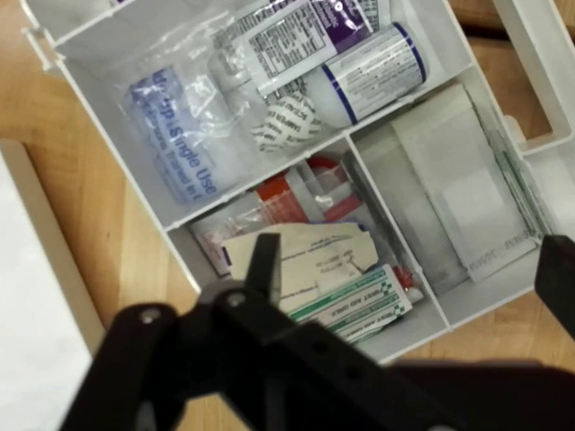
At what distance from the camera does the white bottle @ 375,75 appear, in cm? About 21.2 centimetres
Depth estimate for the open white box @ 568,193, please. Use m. About 0.246 metres
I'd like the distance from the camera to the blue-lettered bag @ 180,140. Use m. About 0.233 metres
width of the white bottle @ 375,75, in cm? About 3.1 centimetres
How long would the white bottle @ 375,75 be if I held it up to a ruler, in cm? About 5.3 centimetres
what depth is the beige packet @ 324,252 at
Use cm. About 22.4 centimetres
